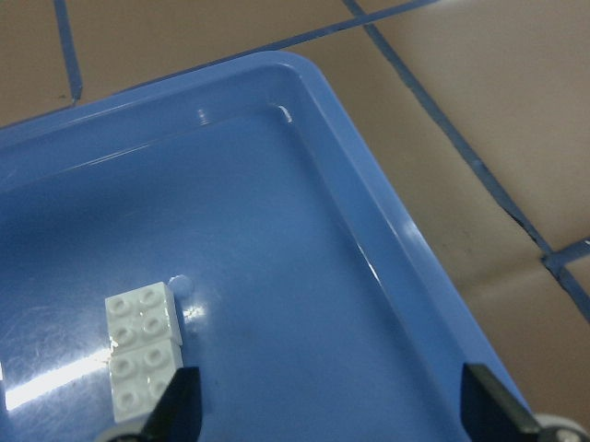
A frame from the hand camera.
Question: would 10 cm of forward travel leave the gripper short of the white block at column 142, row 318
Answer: no

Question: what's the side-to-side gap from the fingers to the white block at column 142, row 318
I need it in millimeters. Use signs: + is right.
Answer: -93

